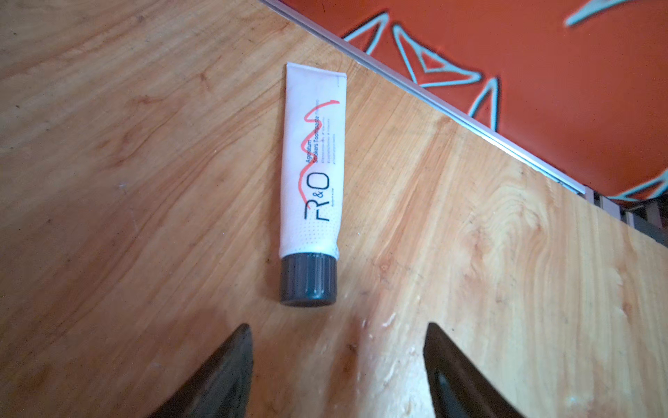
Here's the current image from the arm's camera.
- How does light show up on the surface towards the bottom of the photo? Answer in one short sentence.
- It reflects off the glossy surface as pale, hazy streaks.
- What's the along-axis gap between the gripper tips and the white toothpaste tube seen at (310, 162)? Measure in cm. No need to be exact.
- To be level with the white toothpaste tube seen at (310, 162), the gripper must still advance 7 centimetres.
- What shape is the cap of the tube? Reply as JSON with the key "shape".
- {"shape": "cylinder"}
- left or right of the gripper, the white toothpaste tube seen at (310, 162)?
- To reach the white toothpaste tube seen at (310, 162), the hand has to go left.
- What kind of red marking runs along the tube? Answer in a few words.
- A wavy red line
